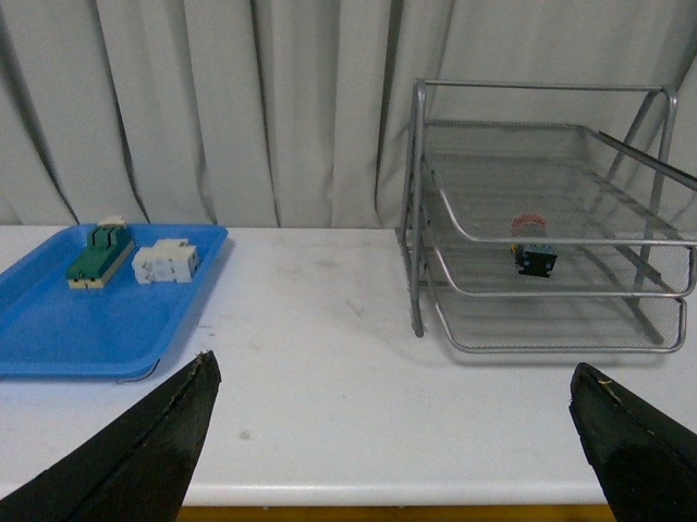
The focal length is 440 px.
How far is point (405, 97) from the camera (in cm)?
61.2
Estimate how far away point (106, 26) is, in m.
0.566
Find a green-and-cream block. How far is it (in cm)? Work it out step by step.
Location: (96, 256)
Endpoints: (75, 288), (124, 224)
Apparent span = sqrt((124 - 75)**2 + (288 - 224)**2) = 81 px
Real span ~ 11.8 cm
Distance = focal length * real span / apparent span = 440 * 11.8 / 81 = 64.1 cm
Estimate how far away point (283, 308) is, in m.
0.553
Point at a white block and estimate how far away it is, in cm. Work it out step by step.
Location: (164, 262)
Endpoints: (132, 261), (198, 261)
Apparent span = 198 - 132 = 66 px
Real span ~ 8.6 cm
Distance = focal length * real span / apparent span = 440 * 8.6 / 66 = 57.3 cm
